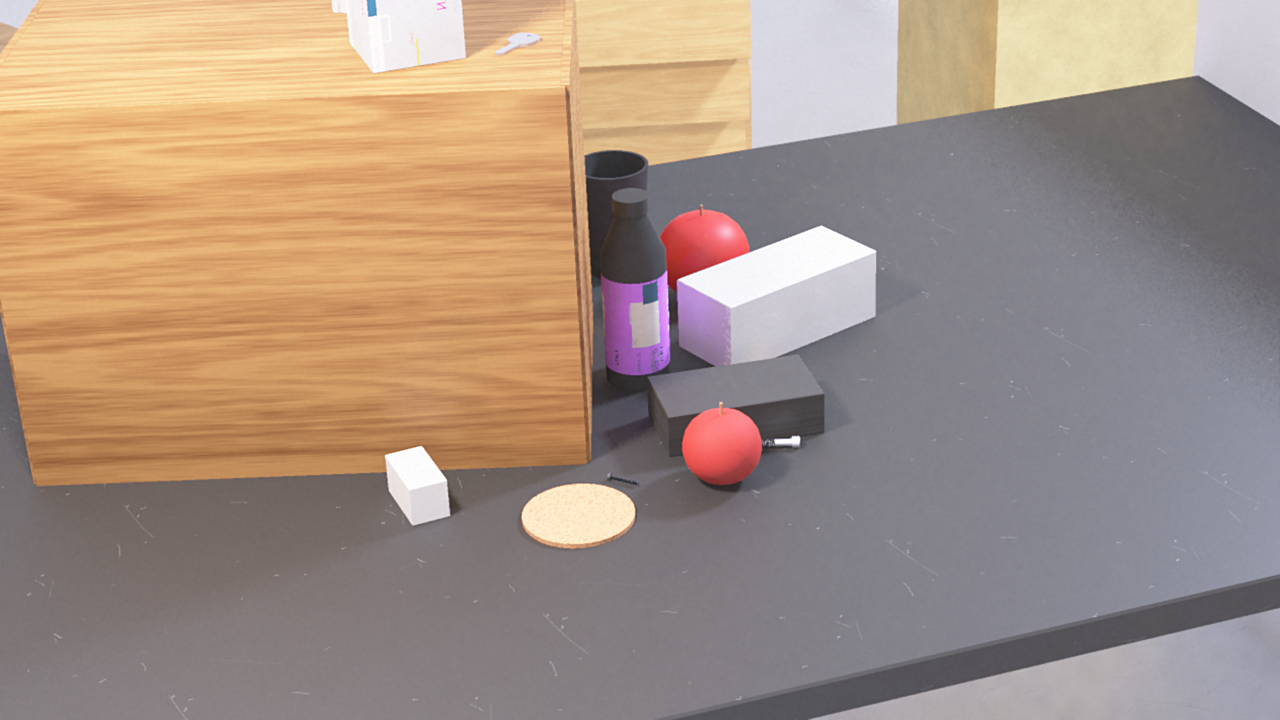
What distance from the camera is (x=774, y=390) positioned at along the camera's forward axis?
5.812 feet

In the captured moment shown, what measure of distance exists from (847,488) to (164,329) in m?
0.54

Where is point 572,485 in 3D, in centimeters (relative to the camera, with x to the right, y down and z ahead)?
(-5.2, 9.7, 171.8)

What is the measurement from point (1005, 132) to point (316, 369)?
0.92m

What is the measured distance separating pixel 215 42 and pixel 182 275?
0.19 metres

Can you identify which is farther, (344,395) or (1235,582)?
(344,395)

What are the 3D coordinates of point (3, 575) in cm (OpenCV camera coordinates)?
(-47.2, 16.0, 164.4)

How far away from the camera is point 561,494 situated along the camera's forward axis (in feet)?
5.60

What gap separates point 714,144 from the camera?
3.20 m

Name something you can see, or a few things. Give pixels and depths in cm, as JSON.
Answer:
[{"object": "key", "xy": [519, 42], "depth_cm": 168.7}, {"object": "bottle", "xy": [634, 294], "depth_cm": 181.6}]

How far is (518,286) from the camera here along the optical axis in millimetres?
1681

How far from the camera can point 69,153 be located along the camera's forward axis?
162.6 centimetres

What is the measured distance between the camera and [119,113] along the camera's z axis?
5.287 ft

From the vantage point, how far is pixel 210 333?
169.6 centimetres

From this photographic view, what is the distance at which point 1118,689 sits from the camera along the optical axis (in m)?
2.47

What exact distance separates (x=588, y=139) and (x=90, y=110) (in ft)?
5.30

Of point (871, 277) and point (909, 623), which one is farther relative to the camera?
point (871, 277)

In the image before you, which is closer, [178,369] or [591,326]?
[178,369]
